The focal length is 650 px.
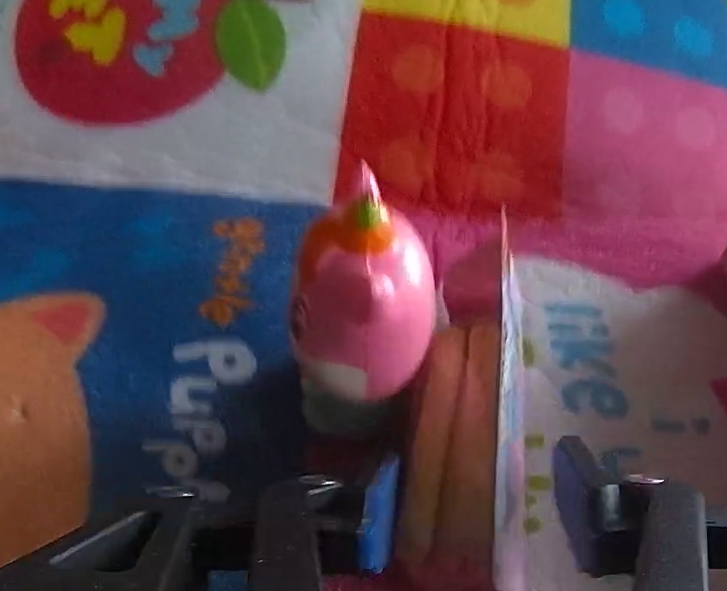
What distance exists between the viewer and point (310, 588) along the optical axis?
2.83 inches

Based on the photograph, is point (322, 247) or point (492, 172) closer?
point (322, 247)

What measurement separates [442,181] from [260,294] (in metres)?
0.098

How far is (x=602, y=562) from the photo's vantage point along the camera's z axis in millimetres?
93

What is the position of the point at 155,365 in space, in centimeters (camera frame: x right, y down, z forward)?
(-6.5, 2.1, 19.4)

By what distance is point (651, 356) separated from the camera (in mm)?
216

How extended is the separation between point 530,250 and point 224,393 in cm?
13.3

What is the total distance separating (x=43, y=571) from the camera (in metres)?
0.073

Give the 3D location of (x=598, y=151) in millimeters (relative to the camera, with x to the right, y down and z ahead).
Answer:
(106, -67, 278)

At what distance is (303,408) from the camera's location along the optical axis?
181 mm

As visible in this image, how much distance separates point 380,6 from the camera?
0.901 feet

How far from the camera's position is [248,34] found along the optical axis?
10.57 inches

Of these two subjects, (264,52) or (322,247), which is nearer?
(322,247)

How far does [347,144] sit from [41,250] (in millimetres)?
133

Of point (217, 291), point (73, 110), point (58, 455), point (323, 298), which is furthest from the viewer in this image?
point (73, 110)

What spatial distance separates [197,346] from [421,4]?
18.4cm

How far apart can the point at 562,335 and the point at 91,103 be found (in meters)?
0.219

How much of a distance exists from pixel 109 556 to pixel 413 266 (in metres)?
0.093

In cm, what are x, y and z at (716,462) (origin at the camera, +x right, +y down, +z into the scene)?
(11.3, 5.6, 18.4)

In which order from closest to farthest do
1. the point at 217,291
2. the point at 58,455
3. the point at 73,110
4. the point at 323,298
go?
the point at 323,298 < the point at 58,455 < the point at 217,291 < the point at 73,110

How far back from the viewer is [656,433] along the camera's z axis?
191mm

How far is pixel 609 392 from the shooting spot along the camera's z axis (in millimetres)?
203
